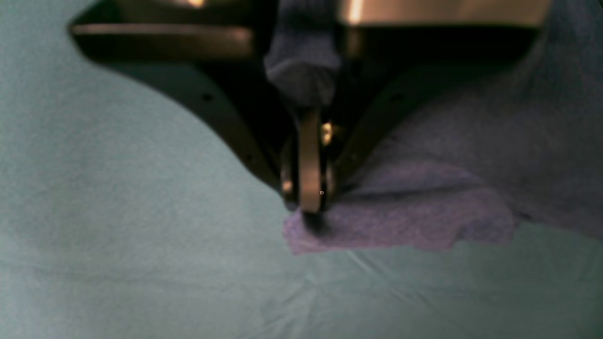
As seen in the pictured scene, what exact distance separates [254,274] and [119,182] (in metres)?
0.12

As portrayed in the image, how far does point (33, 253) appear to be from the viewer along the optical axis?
6.69 inches

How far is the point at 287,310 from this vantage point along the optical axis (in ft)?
0.74

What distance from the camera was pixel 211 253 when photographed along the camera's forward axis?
0.20 metres

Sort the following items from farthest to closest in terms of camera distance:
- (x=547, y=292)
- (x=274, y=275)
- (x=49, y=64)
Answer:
1. (x=547, y=292)
2. (x=274, y=275)
3. (x=49, y=64)

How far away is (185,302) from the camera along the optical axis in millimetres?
203

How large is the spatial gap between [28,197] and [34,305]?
0.284 ft

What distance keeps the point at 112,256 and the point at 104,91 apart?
0.379ft

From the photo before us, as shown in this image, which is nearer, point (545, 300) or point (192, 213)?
point (192, 213)

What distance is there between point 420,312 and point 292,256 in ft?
0.52

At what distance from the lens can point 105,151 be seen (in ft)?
0.54

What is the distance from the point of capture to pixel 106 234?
0.18 m

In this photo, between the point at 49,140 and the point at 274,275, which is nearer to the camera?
the point at 49,140

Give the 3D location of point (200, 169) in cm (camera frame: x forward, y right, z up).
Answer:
(18.1, -7.4, 0.0)

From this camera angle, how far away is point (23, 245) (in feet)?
0.55

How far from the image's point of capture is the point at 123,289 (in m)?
0.19

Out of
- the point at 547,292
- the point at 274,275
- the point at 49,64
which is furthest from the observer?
the point at 547,292

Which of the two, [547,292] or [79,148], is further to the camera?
[547,292]

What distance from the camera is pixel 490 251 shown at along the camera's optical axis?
26.3 cm

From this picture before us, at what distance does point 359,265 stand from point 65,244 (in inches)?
8.97

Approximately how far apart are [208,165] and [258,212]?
53 mm

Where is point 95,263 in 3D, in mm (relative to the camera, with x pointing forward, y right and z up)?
(181, -148, -68)

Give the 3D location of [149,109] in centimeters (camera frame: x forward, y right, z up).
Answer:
(16.5, -10.0, 3.9)
